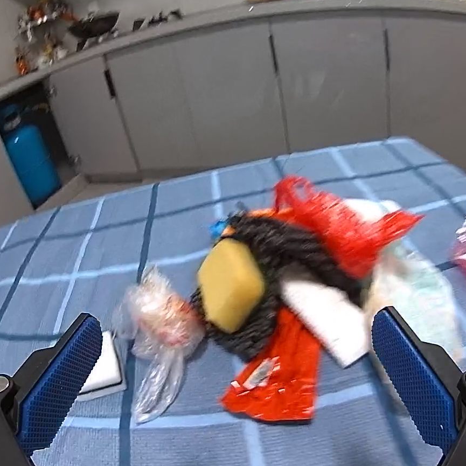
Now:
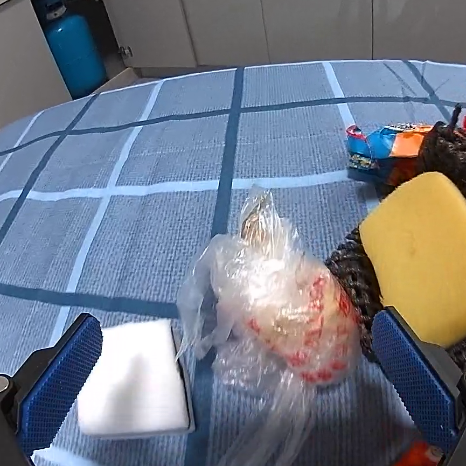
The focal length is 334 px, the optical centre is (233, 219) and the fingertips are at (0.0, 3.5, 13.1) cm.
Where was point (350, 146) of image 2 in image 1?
[213, 232]
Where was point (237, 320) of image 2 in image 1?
[138, 322]
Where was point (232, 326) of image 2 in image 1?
[137, 326]
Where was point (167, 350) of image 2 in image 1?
[109, 344]
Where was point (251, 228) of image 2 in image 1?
[146, 281]
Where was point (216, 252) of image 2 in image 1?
[128, 293]
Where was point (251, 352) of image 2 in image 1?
[146, 337]
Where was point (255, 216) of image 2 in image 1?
[148, 276]
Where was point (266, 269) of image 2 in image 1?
[150, 297]
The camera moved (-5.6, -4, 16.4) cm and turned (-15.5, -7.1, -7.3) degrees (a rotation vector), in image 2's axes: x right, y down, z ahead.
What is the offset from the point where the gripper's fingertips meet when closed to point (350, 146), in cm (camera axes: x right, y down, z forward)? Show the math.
Match in image 1: (213, 232)
Lens distortion: too large to triangulate
Estimated depth ≈ 22.7 cm
Right of the camera ≈ 8.5 cm
Down from the camera ≈ -5.3 cm
From the fingertips = (right, down, depth) − fingertips = (8.5, -5.3, 22.7) − (0.0, 3.5, 13.1) = (8.5, -8.8, 9.6) cm
Between the fingers? no
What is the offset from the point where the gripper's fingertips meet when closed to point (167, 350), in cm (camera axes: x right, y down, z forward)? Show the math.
Match in image 1: (109, 344)
Lens distortion: too large to triangulate
Estimated depth ≈ 15.0 cm
Right of the camera ≈ -3.2 cm
Down from the camera ≈ 6.3 cm
From the fingertips = (right, down, depth) − fingertips = (-3.2, 6.3, 15.0) − (0.0, 3.5, 13.1) = (-3.2, 2.8, 1.9) cm
Between the fingers? no
